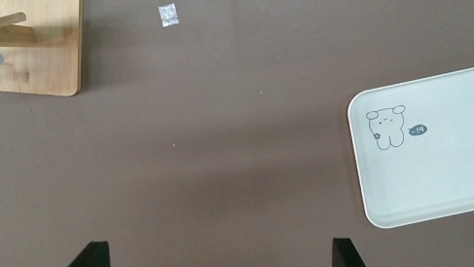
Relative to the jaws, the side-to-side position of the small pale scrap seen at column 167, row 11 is 10.6 cm left.
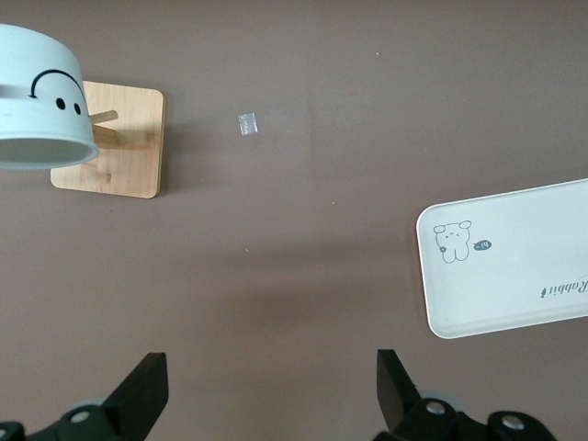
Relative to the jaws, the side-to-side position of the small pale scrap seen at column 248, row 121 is 6.3 cm left.
